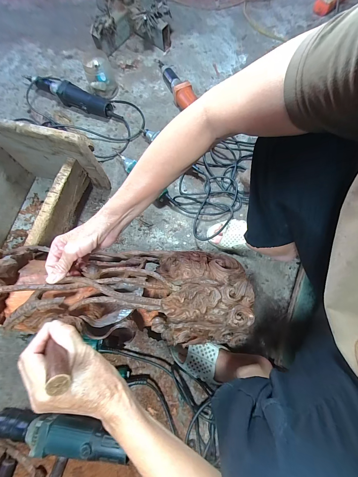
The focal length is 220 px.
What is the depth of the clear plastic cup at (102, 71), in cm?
78.7
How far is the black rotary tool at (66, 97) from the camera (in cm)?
81.4
